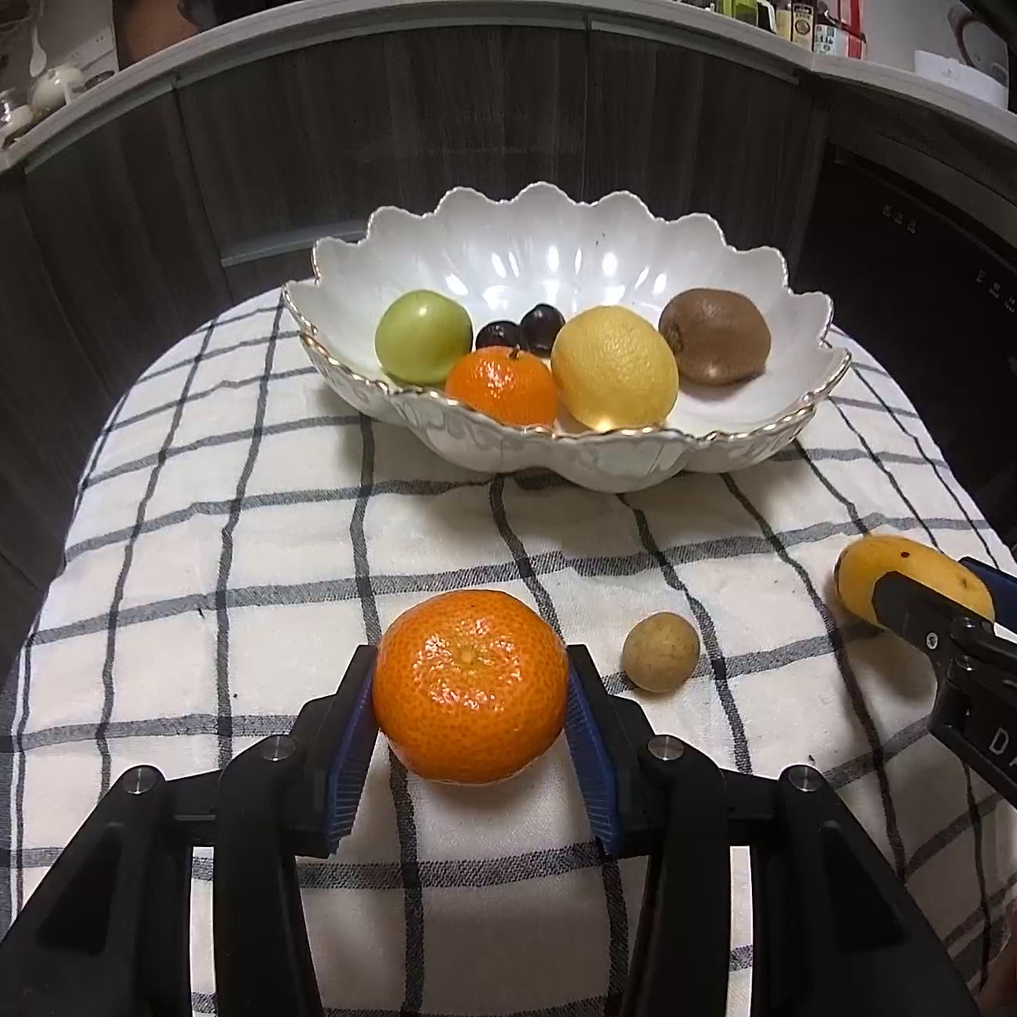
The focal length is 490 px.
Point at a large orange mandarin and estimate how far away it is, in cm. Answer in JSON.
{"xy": [469, 690], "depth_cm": 9.1}
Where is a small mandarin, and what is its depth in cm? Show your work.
Position in the image: (508, 385)
Opposite edges: (459, 359), (557, 408)
Size in pixels = √((557 - 459)² + (408 - 359)²) = 110 px
Actual size ≈ 4.5 cm
Distance from the camera = focal length × actual size / size in pixels = 490 × 4.5 / 110 = 20.0 cm
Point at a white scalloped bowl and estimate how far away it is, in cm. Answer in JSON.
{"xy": [525, 250], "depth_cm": 30.6}
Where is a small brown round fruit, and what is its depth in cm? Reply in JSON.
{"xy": [661, 647], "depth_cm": 13.8}
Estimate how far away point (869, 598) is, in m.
0.136
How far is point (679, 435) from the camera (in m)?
0.129
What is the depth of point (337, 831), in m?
0.065
